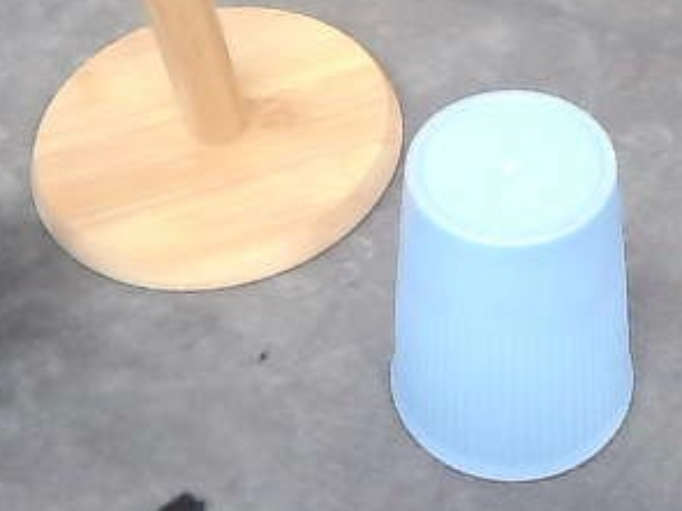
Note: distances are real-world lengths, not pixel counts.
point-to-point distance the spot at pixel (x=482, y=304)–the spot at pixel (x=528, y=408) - 2 inches
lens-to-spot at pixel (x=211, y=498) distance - 14 inches
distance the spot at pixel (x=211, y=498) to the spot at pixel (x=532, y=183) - 6 inches
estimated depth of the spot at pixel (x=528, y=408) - 12 inches
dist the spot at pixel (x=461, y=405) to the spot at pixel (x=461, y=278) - 2 inches
